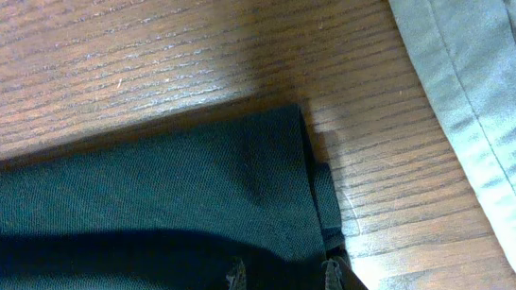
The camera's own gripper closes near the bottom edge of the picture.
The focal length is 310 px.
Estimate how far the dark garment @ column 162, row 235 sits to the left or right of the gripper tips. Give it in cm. 5.6 centimetres to the left
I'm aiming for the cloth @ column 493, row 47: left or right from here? Right
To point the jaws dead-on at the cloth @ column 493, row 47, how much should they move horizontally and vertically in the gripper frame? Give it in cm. 7.4 centimetres to the right, 6.5 centimetres up
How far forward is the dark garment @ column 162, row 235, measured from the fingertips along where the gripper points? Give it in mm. 40 millimetres
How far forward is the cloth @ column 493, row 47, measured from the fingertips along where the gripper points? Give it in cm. 4.5 centimetres
